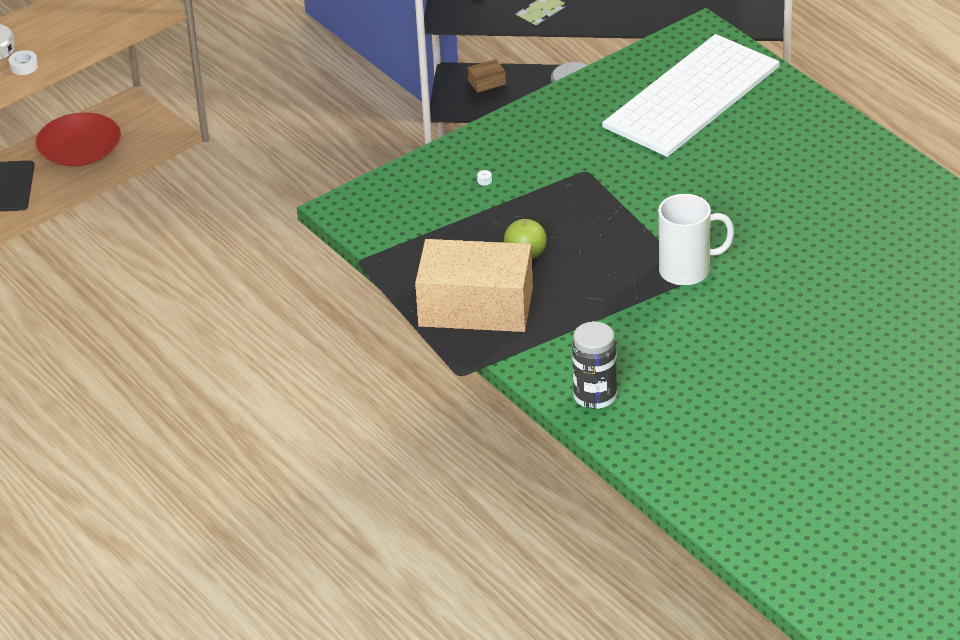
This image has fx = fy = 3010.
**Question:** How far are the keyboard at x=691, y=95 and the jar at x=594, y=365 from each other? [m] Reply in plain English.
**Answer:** About 0.75 m apart.

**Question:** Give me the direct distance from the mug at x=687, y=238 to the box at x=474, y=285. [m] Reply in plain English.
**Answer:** 0.33 m

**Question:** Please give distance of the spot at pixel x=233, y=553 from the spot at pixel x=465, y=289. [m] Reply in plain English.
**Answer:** My estimate is 0.91 m.

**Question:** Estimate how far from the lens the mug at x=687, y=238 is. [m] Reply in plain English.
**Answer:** I'd estimate 4.46 m.

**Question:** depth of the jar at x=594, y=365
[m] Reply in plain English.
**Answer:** It's roughly 4.25 m from the lens.

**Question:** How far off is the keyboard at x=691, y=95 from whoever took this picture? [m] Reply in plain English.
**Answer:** Estimated at 4.85 m.

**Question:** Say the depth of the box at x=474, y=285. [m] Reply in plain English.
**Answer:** Approximately 4.40 m.

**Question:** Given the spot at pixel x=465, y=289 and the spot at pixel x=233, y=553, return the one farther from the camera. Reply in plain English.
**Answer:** That would be the spot at pixel x=233, y=553.

